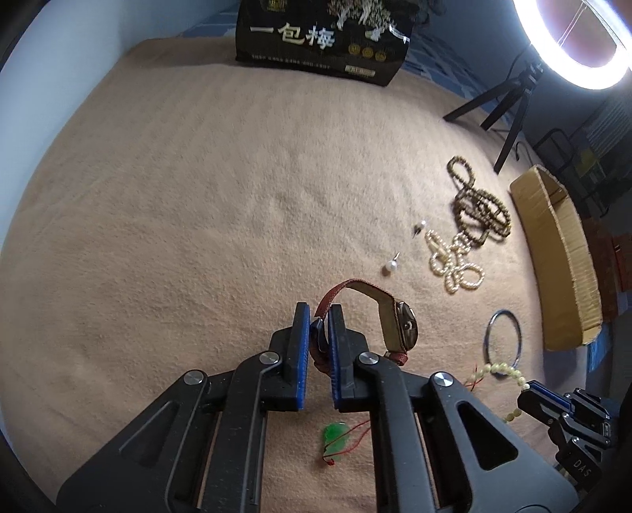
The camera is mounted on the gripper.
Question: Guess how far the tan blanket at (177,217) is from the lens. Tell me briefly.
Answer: Close to 158mm.

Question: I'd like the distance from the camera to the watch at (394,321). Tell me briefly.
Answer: Around 122mm.

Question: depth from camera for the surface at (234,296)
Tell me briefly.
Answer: Close to 148mm.

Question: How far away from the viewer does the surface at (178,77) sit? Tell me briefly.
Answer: I'd say 222mm.

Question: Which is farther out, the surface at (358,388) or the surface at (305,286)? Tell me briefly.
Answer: The surface at (305,286), it's more distant.

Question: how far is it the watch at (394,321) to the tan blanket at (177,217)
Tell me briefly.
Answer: Around 162mm.

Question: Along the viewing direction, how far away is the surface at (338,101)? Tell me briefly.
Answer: Its depth is about 255mm.

